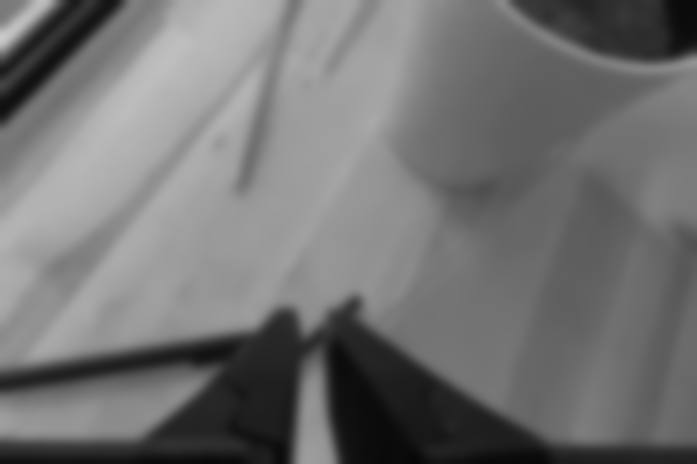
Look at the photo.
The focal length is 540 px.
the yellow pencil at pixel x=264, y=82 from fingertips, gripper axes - 0.6 inches to the left / 1.4 inches up / 9.9 inches forward
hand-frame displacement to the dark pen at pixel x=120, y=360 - 3.3 inches to the left / 3.5 inches down / 5.1 inches forward
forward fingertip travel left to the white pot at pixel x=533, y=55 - 5.1 inches
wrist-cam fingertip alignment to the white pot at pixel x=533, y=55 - 3.7 inches to the right / 2.1 inches up
